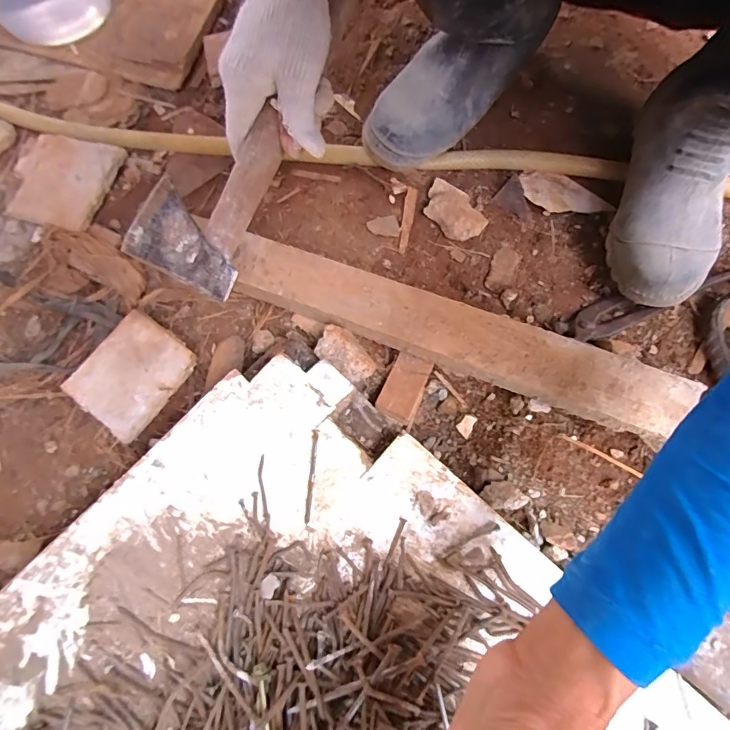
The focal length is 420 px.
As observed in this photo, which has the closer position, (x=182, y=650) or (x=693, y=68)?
(x=182, y=650)

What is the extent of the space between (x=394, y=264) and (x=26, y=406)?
0.40 metres

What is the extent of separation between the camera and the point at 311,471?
0.35m

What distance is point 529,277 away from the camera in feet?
1.42

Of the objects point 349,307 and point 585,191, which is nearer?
point 349,307

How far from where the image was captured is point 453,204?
1.424 feet

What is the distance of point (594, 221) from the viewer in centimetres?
45.7

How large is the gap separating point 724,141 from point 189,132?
54.6 centimetres

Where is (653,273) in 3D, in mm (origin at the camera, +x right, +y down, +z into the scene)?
(264, -84, 383)

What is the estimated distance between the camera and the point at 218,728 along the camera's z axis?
28.4cm

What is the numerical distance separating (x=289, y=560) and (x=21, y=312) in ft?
1.28

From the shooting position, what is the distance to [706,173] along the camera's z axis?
0.38 meters

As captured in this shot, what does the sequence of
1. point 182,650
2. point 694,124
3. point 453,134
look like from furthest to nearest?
point 453,134, point 694,124, point 182,650

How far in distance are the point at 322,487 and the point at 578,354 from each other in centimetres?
25.1

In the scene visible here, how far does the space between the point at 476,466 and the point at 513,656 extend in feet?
0.58

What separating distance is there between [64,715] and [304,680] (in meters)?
0.17

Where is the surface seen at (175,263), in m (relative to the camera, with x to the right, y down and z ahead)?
(-0.133, -0.071, 0.294)

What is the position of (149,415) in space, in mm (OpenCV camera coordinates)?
(-210, 49, 410)

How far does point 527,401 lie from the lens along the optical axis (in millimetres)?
403

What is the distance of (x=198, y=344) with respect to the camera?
43.9 cm

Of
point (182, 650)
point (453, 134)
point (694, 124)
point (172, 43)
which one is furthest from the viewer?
point (172, 43)

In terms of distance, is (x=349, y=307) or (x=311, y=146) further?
(x=349, y=307)

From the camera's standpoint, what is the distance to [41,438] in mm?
410
